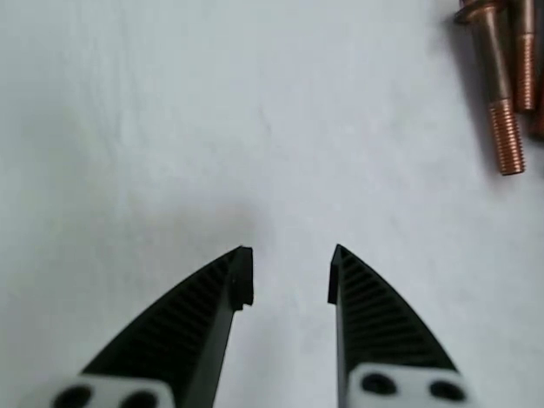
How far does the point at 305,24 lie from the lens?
0.179m

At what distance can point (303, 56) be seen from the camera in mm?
179

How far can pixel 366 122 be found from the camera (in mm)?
173

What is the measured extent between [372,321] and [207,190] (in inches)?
4.36

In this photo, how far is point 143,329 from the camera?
0.304 ft

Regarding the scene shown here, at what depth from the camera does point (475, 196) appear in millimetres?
164

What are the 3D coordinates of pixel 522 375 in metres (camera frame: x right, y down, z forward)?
(0.101, 0.069, 0.159)

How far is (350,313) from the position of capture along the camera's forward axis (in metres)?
0.098

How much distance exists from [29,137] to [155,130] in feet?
0.229

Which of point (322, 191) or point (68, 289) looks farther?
point (68, 289)

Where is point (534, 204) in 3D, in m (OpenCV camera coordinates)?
(0.107, 0.000, 0.161)

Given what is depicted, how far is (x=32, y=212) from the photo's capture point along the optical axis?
20.1cm

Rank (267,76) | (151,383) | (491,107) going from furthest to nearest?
(267,76), (491,107), (151,383)

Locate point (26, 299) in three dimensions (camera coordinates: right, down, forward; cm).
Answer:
(-12.5, 4.9, 20.0)

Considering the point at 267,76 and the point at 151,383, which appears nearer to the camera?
the point at 151,383

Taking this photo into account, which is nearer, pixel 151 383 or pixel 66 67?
pixel 151 383

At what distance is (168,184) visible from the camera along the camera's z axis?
188mm

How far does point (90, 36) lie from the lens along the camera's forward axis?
19.9cm

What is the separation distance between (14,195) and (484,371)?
23.6 cm

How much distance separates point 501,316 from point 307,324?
0.262 feet

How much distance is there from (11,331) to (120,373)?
16.1cm

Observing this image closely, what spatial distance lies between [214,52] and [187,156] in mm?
51

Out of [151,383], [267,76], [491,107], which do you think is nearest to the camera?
[151,383]
